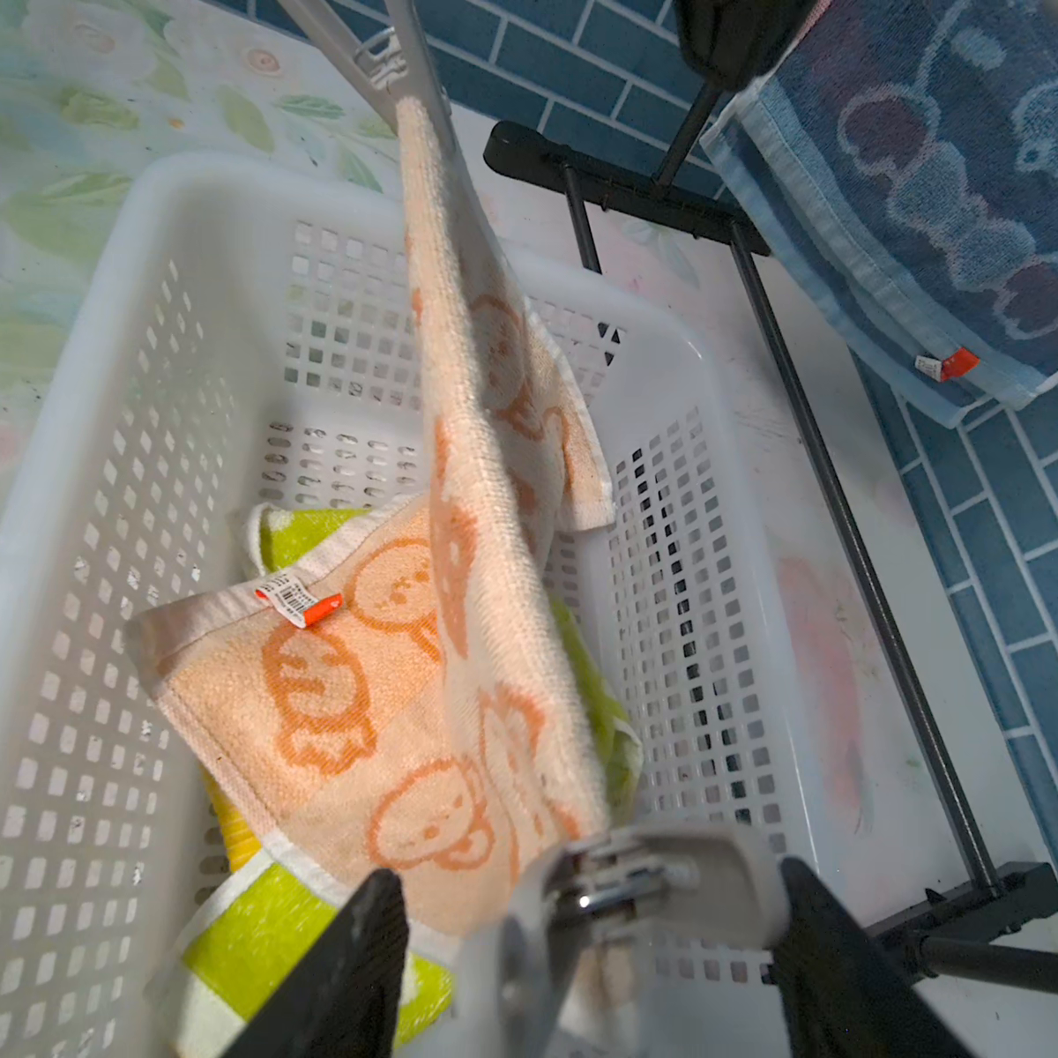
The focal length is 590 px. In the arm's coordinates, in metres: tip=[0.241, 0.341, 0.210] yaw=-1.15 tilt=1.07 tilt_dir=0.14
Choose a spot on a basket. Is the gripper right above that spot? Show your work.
Basket: pixel (156, 212)
Going straight down, the gripper lands at: (360, 908)
Offset right in the image ~ -0.128 m
Offset up in the image ~ 0.200 m
Image right, in the arm's axes = (cos(yaw), sin(yaw)) = (cos(-1.15), sin(-1.15)) = (0.408, -0.913)
Image up, in the arm's axes = (-sin(yaw), cos(yaw)) = (0.913, 0.408)
Move = offset right * image right + offset up * image up = -0.128 * (0.408, -0.913) + 0.200 * (0.913, 0.408) = (0.130, 0.198) m
Target = tip + move = (0.241, 0.341) + (0.130, 0.198) = (0.371, 0.539) m
Length of the move = sqrt(0.130**2 + 0.198**2) = 0.237 m
Lined up (within 0.02 m)? 0.237 >= 0.02, so no
